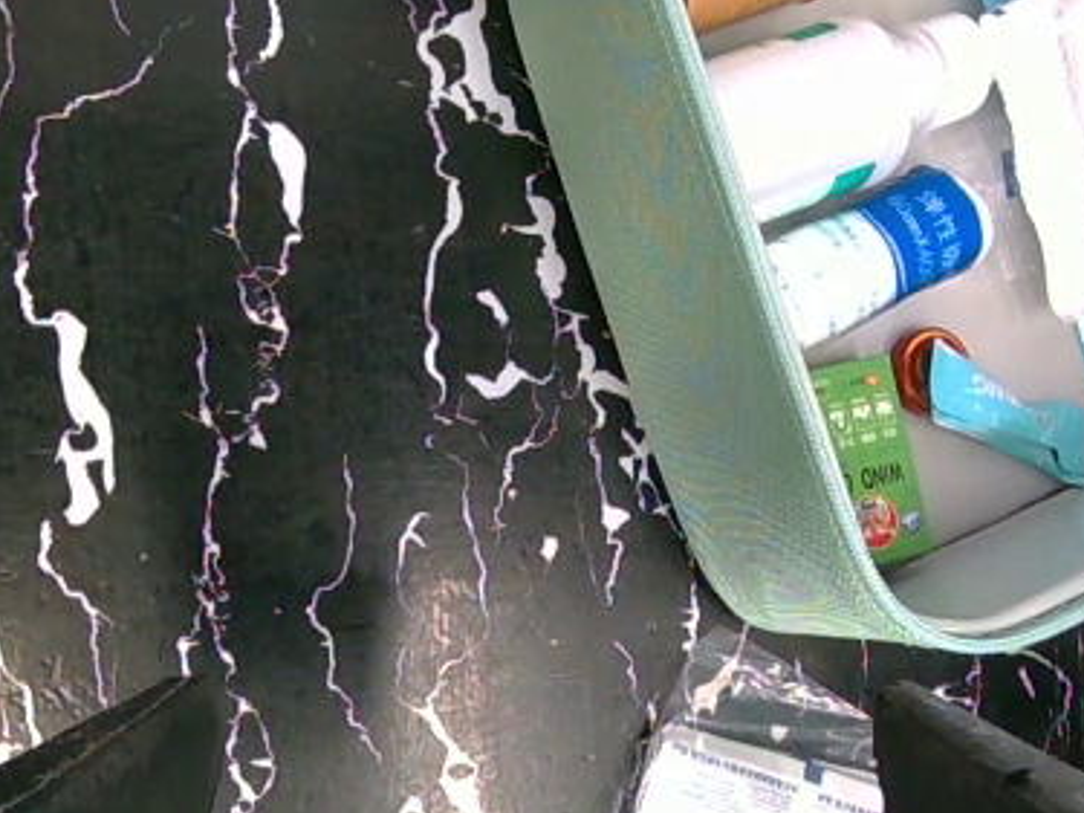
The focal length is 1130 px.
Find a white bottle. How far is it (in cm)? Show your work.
Position in the image: (822, 105)
Opposite edges: (834, 21), (886, 178)
Apparent size = sqrt((886 - 834)**2 + (178 - 21)**2) = 165 px
True size ~ 4.2 cm
Depth = focal length * true size / apparent size = 1130 * 4.2 / 165 = 28.8 cm
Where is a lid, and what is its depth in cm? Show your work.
Position in the image: (949, 39)
Opposite edges: (941, 19), (965, 117)
Apparent size = sqrt((965 - 941)**2 + (117 - 19)**2) = 101 px
True size ~ 2.7 cm
Depth = focal length * true size / apparent size = 1130 * 2.7 / 101 = 30.2 cm
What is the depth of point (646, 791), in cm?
31.8
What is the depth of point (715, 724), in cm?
33.1
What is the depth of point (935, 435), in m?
0.340
